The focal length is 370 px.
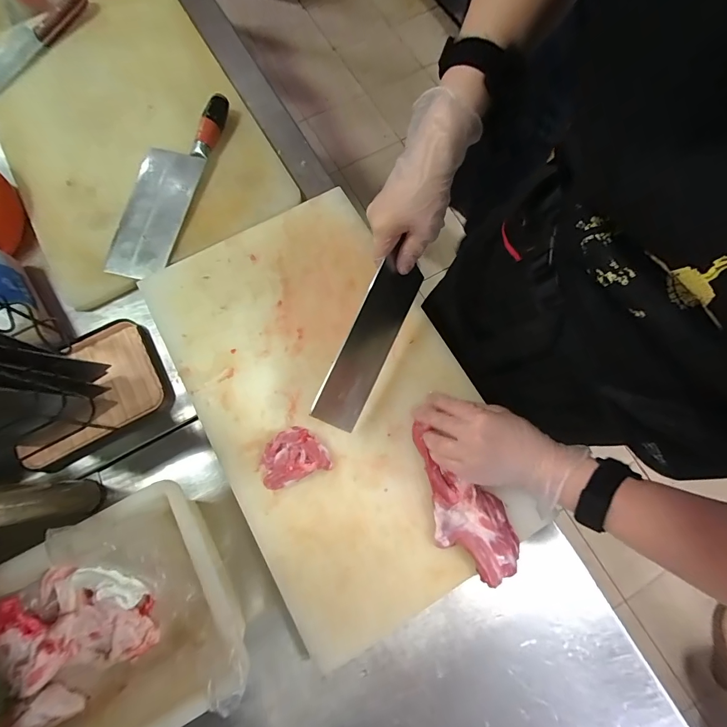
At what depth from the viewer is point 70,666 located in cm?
38.7

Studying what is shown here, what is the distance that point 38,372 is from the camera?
1.199ft

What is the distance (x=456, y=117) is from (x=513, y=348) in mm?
223

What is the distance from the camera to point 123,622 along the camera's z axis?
37.6 cm

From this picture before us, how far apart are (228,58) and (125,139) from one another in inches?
8.64

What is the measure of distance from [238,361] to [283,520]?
0.190 m

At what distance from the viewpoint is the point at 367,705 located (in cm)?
39.4

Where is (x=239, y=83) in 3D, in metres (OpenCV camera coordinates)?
(-0.202, -0.456, 0.606)

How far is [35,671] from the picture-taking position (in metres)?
0.361

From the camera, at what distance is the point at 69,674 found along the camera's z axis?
1.259 feet

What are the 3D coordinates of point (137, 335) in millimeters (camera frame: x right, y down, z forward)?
(-297, -36, 490)

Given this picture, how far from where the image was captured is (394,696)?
397 millimetres

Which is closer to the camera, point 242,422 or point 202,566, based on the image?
point 202,566

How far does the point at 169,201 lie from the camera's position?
0.518 metres

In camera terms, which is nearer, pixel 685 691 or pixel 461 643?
pixel 461 643

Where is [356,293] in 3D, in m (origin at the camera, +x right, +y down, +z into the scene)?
(-0.009, -0.090, 0.479)

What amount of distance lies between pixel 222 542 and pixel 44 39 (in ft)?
2.522

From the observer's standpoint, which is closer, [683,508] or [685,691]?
[683,508]

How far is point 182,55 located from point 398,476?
70.9 cm

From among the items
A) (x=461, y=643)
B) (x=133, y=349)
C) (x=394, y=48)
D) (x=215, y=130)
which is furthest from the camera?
(x=394, y=48)

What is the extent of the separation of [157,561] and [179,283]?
12.36 inches

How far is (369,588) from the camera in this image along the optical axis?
0.386 m

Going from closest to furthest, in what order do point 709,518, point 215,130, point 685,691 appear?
point 709,518 → point 215,130 → point 685,691
